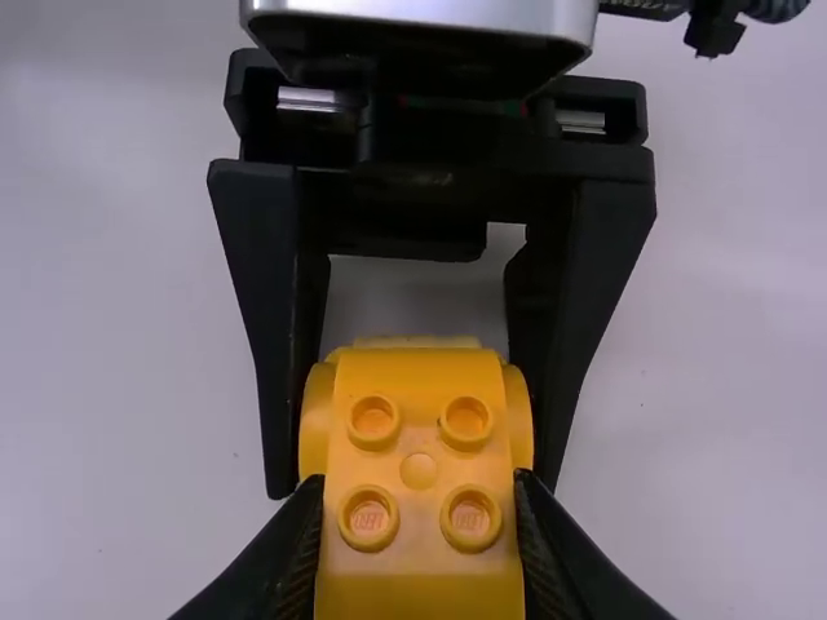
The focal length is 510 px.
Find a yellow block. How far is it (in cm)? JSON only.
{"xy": [415, 432], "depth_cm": 9.3}
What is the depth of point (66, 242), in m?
0.184
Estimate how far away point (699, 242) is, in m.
0.190
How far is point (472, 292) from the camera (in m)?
0.175
